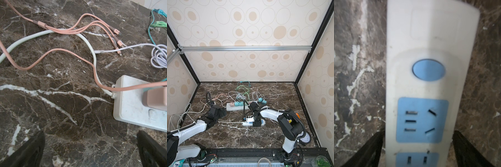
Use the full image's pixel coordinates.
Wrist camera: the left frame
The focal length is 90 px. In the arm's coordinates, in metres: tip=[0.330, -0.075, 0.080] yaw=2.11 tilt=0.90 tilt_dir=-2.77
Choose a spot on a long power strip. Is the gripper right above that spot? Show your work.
Long power strip: at (128, 109)
Spot straight below the gripper: (81, 133)
Offset right in the picture ≈ 0.076 m
Offset up in the picture ≈ 0.034 m
Picture right, in the arm's axes = (cos(yaw), sin(yaw)) = (cos(2.11), sin(2.11)) = (-0.513, 0.858)
Picture up, in the arm's axes = (-sin(yaw), cos(yaw)) = (-0.858, -0.513)
Move = offset right × picture right + offset up × picture up = 0.076 × (-0.513, 0.858) + 0.034 × (-0.858, -0.513) = (-0.068, 0.048) m
Goal = tip + move = (0.330, -0.075) + (-0.068, 0.048) = (0.262, -0.027) m
Length of the move = √((-0.068)² + 0.048²) = 0.083 m
Lined up (within 0.02 m)? 0.083 ≥ 0.02, so no
